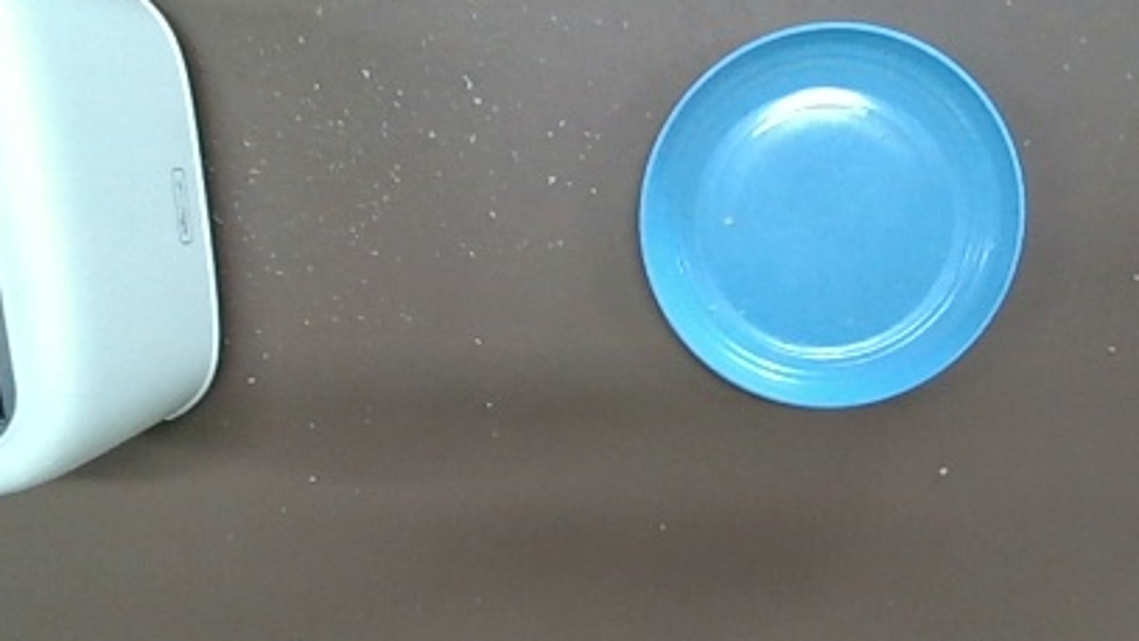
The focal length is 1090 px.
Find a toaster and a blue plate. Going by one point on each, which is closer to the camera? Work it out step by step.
Toaster: pixel (4, 93), depth ≈ 40.9 cm
Blue plate: pixel (835, 191), depth ≈ 57.1 cm
Depths: 40.9 < 57.1
Closer: toaster
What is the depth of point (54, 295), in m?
0.427
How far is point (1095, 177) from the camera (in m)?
0.577
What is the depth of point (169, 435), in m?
0.600
